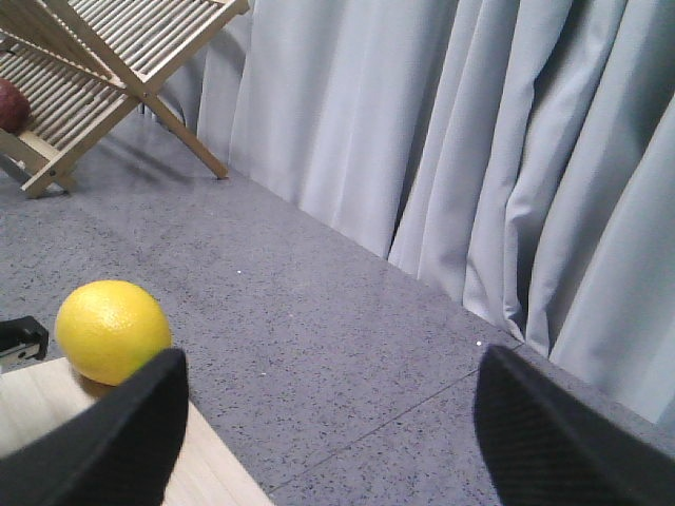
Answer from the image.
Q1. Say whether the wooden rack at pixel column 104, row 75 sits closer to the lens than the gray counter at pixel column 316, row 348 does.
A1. no

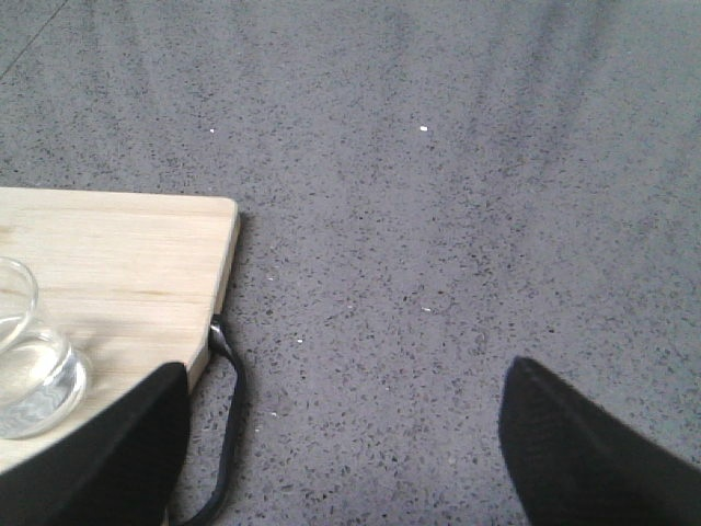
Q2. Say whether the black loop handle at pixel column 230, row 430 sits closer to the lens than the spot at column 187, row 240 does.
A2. yes

